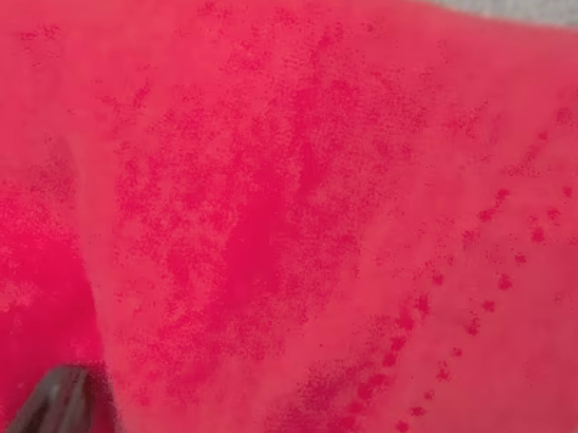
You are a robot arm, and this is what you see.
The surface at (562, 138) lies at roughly 79 millimeters from the camera.
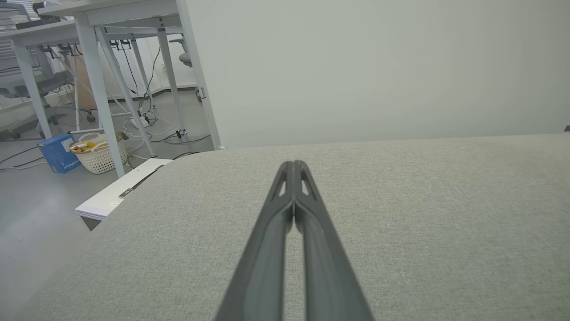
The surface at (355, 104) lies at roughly 667 millimeters from the camera.
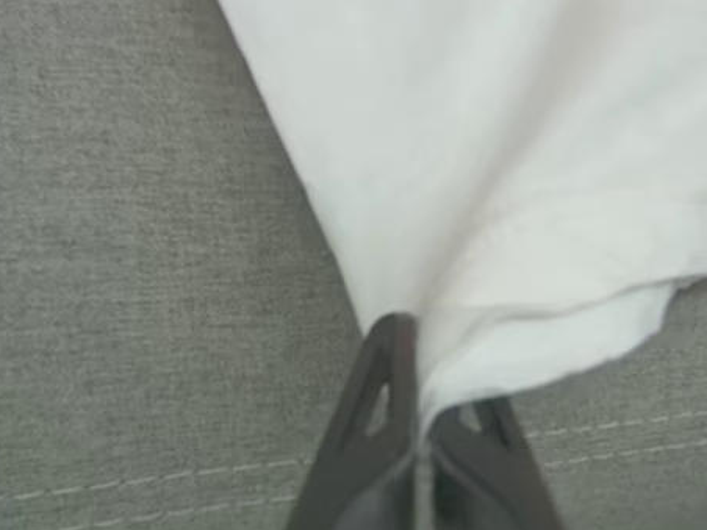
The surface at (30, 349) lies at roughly 144 millimeters from the camera.
